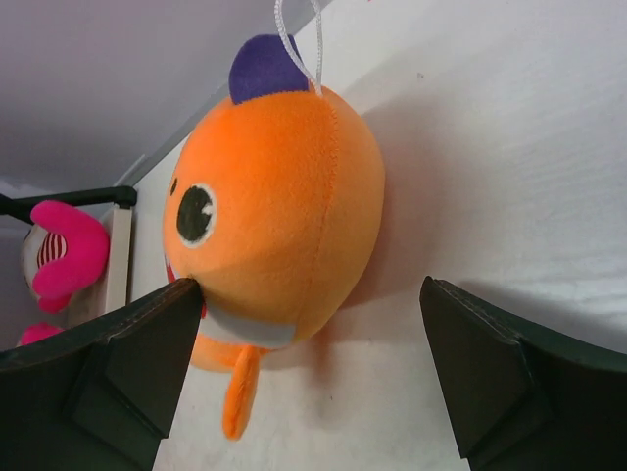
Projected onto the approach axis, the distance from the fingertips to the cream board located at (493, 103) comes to 59 mm.
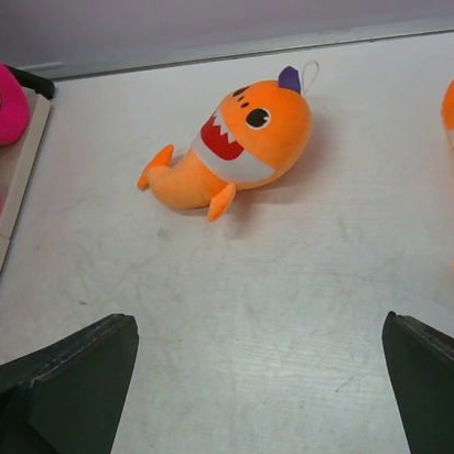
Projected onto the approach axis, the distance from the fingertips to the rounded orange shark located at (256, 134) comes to 280 mm.
